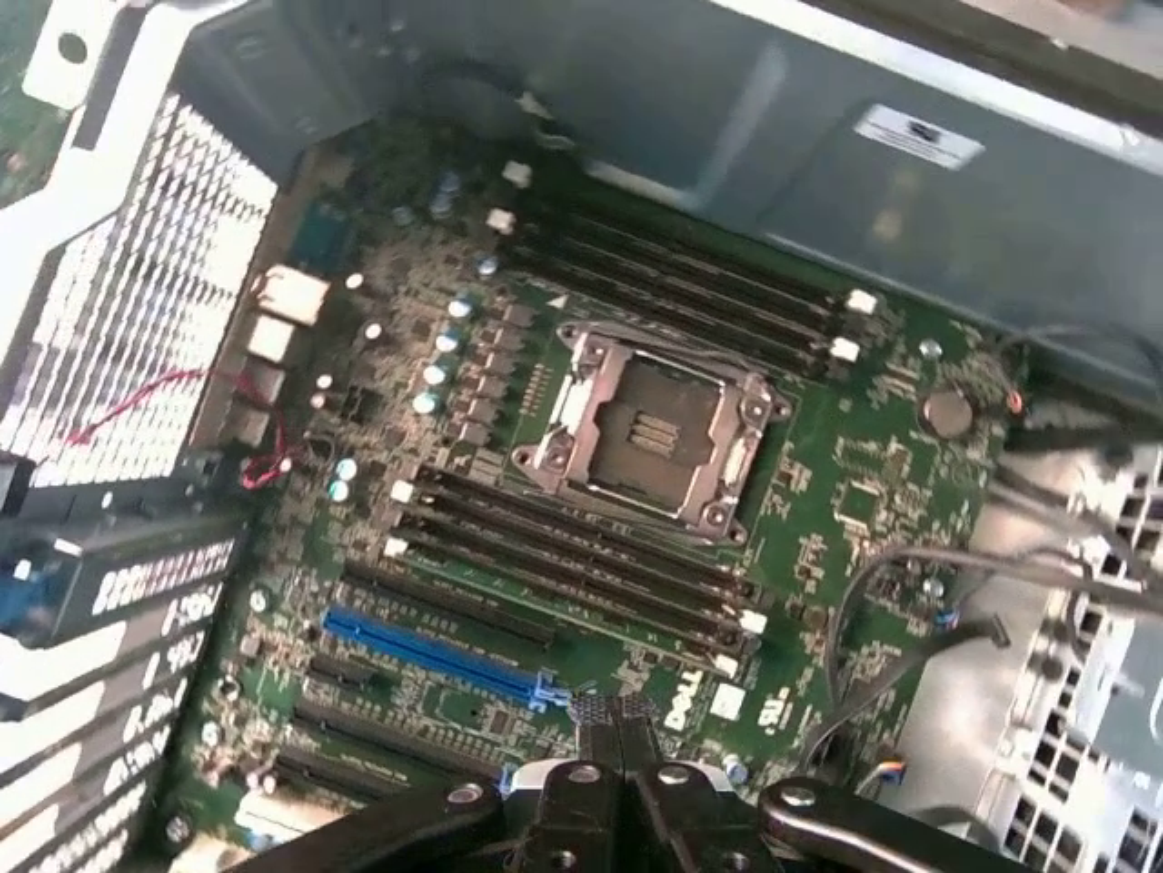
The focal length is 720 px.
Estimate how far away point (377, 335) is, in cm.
29.9
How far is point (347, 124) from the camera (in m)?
0.248
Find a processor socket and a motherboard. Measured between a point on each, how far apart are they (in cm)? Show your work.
Processor socket: pixel (651, 437), depth ≈ 30.1 cm
Motherboard: pixel (615, 437), depth ≈ 29.9 cm
Difference across the image ≈ 1.5 cm
Depth difference = 30.1 - 29.9 = 0.2 cm
Straight-line distance = √(difference across the image² + depth difference²) = √(1.5² + 0.2²) = 1.5 cm
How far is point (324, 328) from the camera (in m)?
0.299
